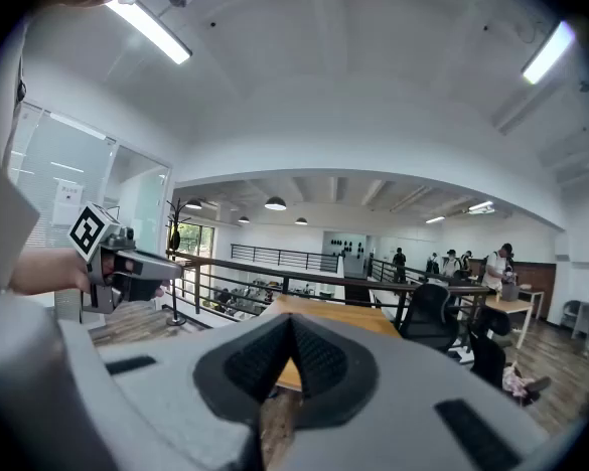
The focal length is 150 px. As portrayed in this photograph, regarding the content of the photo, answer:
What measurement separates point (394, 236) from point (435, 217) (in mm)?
1937

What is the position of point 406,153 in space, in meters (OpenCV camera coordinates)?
(1.311, -0.976, 1.426)

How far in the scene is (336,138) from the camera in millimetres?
1599

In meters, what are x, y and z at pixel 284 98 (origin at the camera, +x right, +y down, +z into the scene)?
(-0.147, -1.977, 1.751)

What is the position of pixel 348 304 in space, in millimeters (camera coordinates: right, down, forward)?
(592, 751, 1510)

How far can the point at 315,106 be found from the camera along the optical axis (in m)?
1.667

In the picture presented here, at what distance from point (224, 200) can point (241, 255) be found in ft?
9.642

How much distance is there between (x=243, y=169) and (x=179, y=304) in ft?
7.788

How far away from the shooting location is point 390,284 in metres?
1.410

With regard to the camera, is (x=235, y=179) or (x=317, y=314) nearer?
(x=317, y=314)

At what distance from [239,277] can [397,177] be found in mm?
5643

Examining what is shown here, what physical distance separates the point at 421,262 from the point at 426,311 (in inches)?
253.49

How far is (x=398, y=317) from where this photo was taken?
1328mm

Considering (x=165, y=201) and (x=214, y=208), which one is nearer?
(x=165, y=201)

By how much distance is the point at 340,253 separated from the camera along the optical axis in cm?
647.8

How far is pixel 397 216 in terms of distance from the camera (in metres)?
5.779

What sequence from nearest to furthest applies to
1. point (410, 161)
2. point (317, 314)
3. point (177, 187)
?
1. point (317, 314)
2. point (410, 161)
3. point (177, 187)

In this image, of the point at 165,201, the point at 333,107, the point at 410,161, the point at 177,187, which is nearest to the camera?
the point at 410,161

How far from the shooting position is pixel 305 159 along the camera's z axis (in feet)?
5.409

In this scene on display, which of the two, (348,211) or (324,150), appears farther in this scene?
(348,211)

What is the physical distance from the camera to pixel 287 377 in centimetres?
48.8

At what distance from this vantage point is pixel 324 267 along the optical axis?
650.3 centimetres

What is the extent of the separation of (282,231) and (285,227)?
231 millimetres
